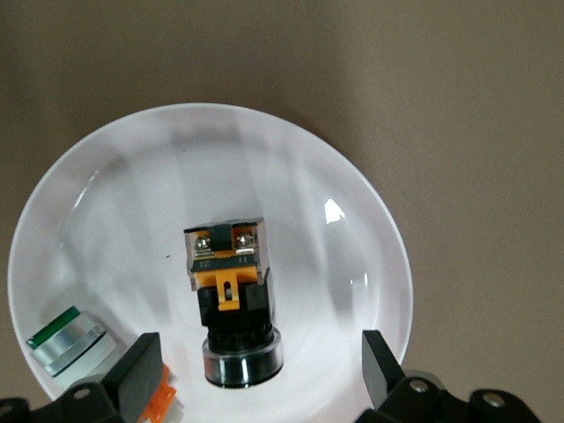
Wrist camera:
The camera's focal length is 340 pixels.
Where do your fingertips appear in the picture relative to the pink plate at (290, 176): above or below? In the picture, the fingertips are below the pink plate at (290, 176).
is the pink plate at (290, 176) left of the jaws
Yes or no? No
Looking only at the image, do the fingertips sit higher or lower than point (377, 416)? In the image, the fingertips appear higher than point (377, 416).
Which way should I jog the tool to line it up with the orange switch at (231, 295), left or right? Going by the photo, left.
